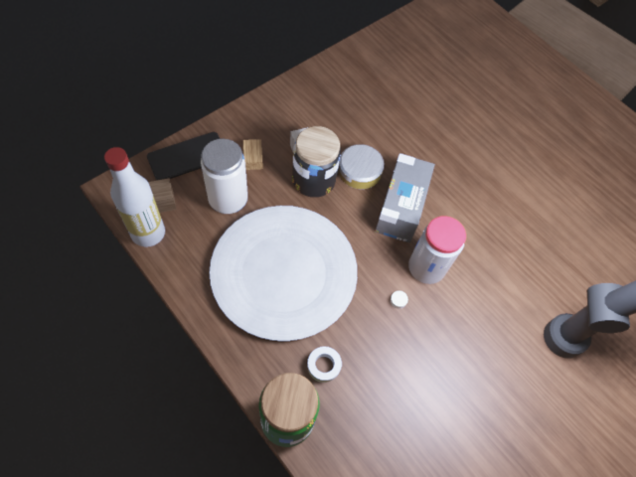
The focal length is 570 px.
Question: How far does the camera sit from the bottle seen at <134, 200>, in inches?
Answer: 34.4 inches

Question: distance from the cube seen at <163, 195> to the jar seen at <315, 161>, in inches?
Answer: 10.9 inches

Question: Give me the depth of the jar seen at <315, 161>. In inches, please.
Answer: 38.1 inches

Question: How far is the cube seen at <163, 195> from where the picture was taken, in inches?
Answer: 39.5 inches

Question: Nearer to camera: the spot at <288, 325>, or the spot at <194, 0>?
Answer: the spot at <288, 325>

Question: Work out how far the spot at <228, 82> is from the camera's viewpoint. In inches, please.
Answer: 85.7 inches

Question: Estimate how far from the lens the spot at <403, 173> is. In inches, please.
Answer: 40.4 inches

